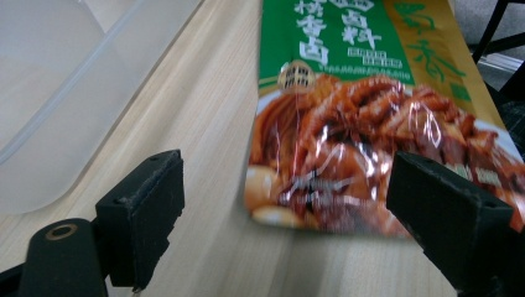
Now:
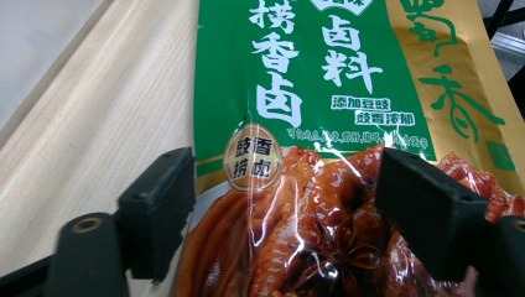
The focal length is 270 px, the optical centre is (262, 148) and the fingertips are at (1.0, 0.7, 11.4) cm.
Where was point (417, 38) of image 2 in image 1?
[406, 25]
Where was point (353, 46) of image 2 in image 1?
[362, 25]
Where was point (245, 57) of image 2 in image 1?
[292, 27]
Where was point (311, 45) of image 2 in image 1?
[334, 23]
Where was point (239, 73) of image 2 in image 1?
[288, 35]
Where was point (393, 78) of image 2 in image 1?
[388, 43]
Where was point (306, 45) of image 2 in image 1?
[331, 22]
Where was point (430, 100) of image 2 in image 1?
[412, 56]
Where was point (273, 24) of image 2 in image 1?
[309, 11]
